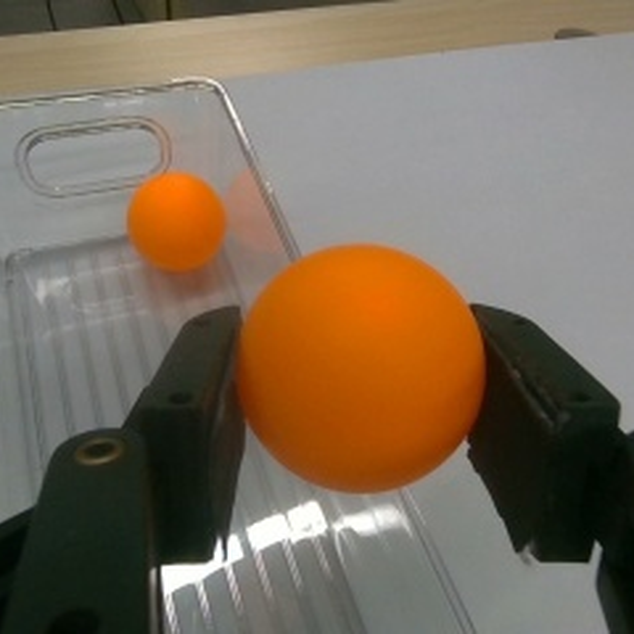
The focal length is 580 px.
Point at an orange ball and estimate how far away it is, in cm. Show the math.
Position in the image: (175, 210)
Edges: (128, 221), (225, 221)
Apparent size = 225 - 128 = 97 px
Actual size ~ 3.9 cm
Distance from the camera = focal length * actual size / apparent size = 580 * 3.9 / 97 = 23.3 cm
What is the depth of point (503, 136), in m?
0.335
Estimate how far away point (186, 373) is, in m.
0.079
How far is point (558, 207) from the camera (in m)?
0.307
